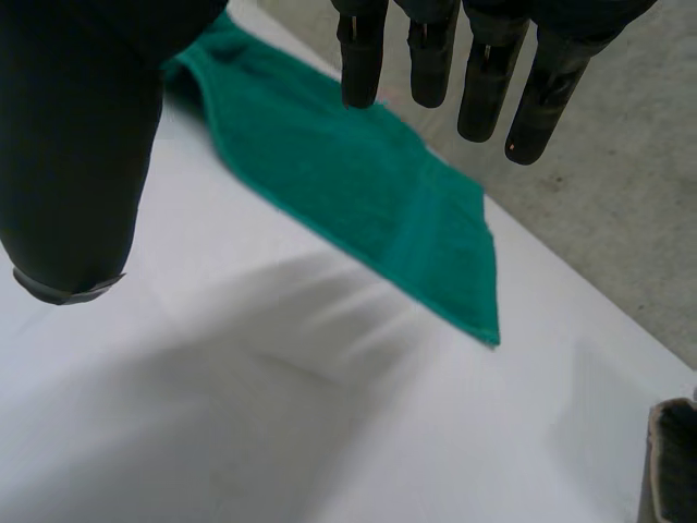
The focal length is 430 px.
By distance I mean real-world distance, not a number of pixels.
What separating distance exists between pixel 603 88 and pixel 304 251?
0.478 meters

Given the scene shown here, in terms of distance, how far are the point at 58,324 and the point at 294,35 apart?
2.472 ft

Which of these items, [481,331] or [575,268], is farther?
[575,268]

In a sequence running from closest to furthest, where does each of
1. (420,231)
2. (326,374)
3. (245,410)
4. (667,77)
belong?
(245,410) < (326,374) < (420,231) < (667,77)

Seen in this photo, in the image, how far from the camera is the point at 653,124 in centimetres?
50.5

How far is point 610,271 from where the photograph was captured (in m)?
0.560

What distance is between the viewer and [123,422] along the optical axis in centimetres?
14.2

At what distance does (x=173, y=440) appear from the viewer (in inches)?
5.74

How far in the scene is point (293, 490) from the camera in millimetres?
154

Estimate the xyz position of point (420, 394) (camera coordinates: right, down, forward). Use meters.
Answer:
(0.040, 0.072, 0.226)

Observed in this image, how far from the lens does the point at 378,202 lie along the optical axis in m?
0.376

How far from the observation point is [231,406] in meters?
0.166

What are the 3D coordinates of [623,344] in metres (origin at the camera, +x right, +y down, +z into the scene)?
(0.297, 0.093, 0.453)

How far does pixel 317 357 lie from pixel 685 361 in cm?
55.0

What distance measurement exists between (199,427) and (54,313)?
0.068m

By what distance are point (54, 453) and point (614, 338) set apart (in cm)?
50.1

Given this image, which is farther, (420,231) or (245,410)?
(420,231)

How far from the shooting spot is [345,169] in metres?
0.385

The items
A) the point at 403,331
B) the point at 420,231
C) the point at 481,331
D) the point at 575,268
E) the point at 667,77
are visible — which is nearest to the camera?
the point at 403,331

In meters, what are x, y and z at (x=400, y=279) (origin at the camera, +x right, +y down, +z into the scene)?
(0.039, 0.015, 0.303)

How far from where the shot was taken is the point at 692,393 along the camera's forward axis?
456 mm

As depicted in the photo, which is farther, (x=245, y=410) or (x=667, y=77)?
(x=667, y=77)
